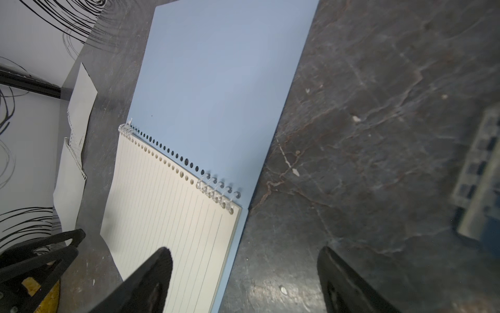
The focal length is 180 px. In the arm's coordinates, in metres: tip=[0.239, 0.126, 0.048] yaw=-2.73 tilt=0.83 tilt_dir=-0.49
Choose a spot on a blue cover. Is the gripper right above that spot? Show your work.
Blue cover: pixel (224, 48)
Where the gripper would land: (276, 237)
Offset right in the picture: about -0.051 m
Offset up in the picture: about 0.163 m
Picture right, in the arm's axes = (cos(yaw), sin(yaw)) = (cos(-2.73), sin(-2.73)) = (-0.916, -0.400)
Picture up, in the arm's axes = (-sin(yaw), cos(yaw)) = (0.400, -0.916)
Move = offset right * picture right + offset up * picture up = -0.051 * (-0.916, -0.400) + 0.163 * (0.400, -0.916) = (0.112, -0.129) m
Target = tip + move = (0.239, 0.126) + (0.112, -0.129) = (0.351, -0.003) m
Length of the move = sqrt(0.112^2 + (-0.129)^2) = 0.171 m
Lined up (within 0.02 m)? 0.171 >= 0.02, so no
